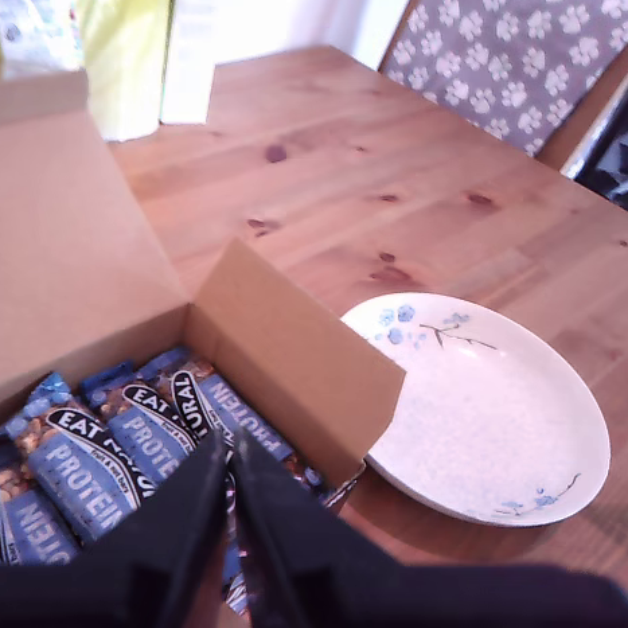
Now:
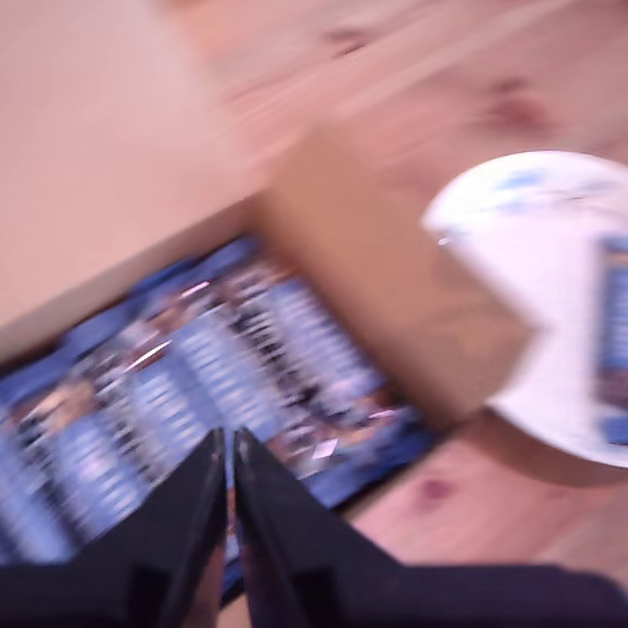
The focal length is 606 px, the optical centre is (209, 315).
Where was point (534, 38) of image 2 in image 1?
[400, 227]
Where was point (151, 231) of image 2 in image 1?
[94, 330]
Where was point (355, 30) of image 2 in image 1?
[261, 223]
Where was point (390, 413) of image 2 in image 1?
[303, 477]
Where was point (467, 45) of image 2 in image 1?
[348, 232]
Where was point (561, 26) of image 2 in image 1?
[419, 218]
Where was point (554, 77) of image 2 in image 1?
[419, 251]
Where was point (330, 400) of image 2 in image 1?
hidden
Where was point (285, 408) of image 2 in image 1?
hidden
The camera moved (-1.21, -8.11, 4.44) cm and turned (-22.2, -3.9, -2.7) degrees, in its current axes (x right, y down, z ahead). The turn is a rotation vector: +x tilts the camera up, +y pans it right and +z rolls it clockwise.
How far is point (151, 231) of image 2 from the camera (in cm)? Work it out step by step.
Same point in image 1: (94, 330)
Lens distortion: small
Corrected for the turn = (94, 330) rotated by (22.2, 3.9, 2.7) degrees = (135, 81)
Parallax in y = 81 - 231 = -150 px
Pixels from centre = 81 - 315 = -234 px
Depth = (focal length * move down - pixels from centre * move ahead) / parallax = (606 * (-8.11) - (-234) * 4.44) / (-150) = (-4914.66 - (-1038.96)) / (-150) = -3875.7 / (-150) = 25.8 cm
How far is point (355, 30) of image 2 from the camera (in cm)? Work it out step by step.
Same point in image 1: (261, 223)
Lens distortion: small
Corrected for the turn = (261, 223) rotated by (22.2, 3.9, 2.7) degrees = (326, -45)
Parallax in y = -45 - 30 = -75 px
Pixels from centre = -45 - 315 = -360 px
Depth = (focal length * move down - pixels from centre * move ahead) / parallax = (606 * (-8.11) - (-360) * 4.44) / (-75) = (-4914.66 - (-1598.4)) / (-75) = -3316.26 / (-75) = 44.2 cm
